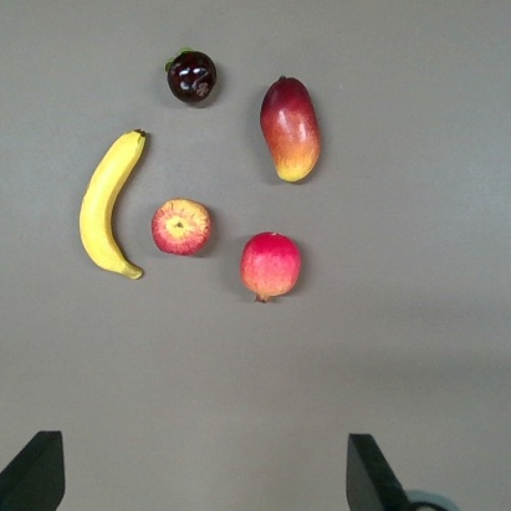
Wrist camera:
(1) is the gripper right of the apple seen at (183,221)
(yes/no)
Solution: yes
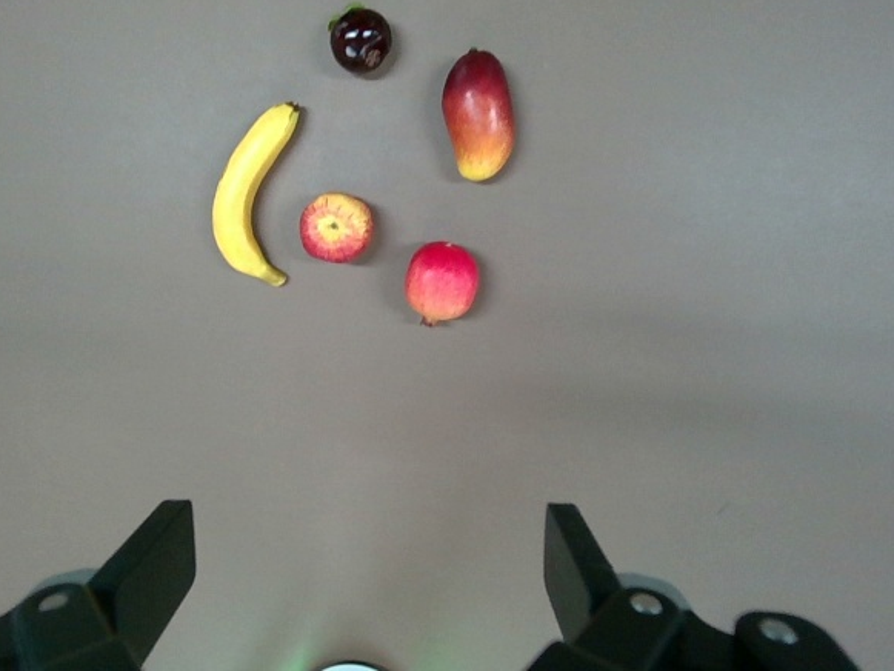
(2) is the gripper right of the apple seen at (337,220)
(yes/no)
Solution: yes
